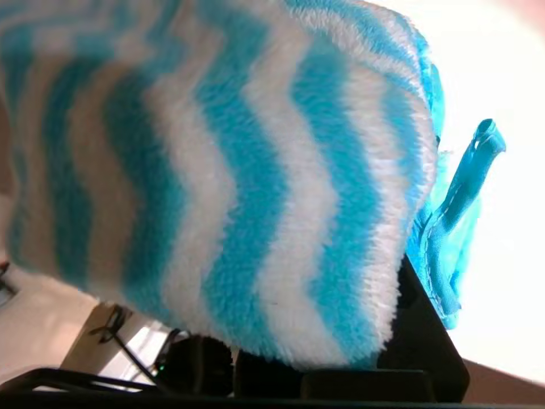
Query: what is distance of point x=500, y=16 to the camera
Roughly is fine.
Result: 46 centimeters
Query: For this image, determine the depth of point x=487, y=283. Roughly is fine.
Result: 51 centimeters
Query: Quick check: how far is point x=505, y=94 from point x=500, y=16? Roughly is fine.
Result: 10 centimeters
Query: Distance between point x=31, y=288 and point x=6, y=314 please
Roughly is fine.
Result: 8 centimeters
Query: Depth reading at point x=23, y=284? Roughly is fine.
Result: 92 centimeters
